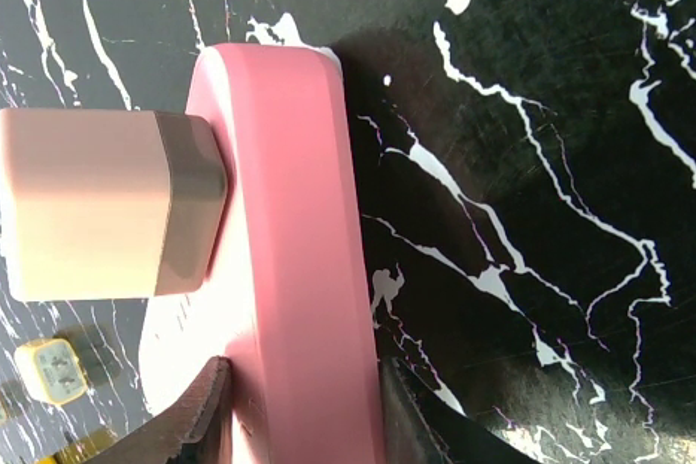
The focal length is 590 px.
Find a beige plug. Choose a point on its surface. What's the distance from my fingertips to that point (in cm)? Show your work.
Where the fingertips would meet: at (313, 370), depth ≈ 14.9 cm
Beige plug: at (106, 203), depth ≈ 11.8 cm
Ahead = object depth − fingertip depth = 11.8 − 14.9 = -3.1 cm
Right of the fingertips ≈ -4.2 cm
Down from the fingertips ≈ -3.8 cm
Total distance = √(ahead² + right² + down²) = √((-3.1)² + (-4.2)² + (-3.8)²) = 6.5 cm
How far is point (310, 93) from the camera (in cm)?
12.8
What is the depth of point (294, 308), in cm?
12.6
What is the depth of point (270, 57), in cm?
12.9
